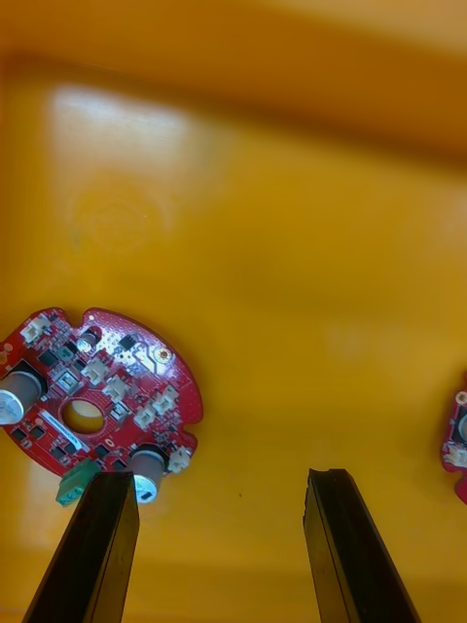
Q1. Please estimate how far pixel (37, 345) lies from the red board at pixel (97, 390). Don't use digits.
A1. three centimetres

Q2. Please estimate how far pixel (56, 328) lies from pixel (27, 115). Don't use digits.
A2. eight centimetres

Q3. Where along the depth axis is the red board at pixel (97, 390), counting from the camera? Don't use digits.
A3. sixteen centimetres

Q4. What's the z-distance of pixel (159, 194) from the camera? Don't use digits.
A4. fifteen centimetres

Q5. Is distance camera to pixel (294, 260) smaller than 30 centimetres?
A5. yes

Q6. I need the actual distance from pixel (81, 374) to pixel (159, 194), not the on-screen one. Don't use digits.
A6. eight centimetres

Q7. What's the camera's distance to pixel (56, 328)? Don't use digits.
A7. fifteen centimetres

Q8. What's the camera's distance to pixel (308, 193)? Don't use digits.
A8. fifteen centimetres

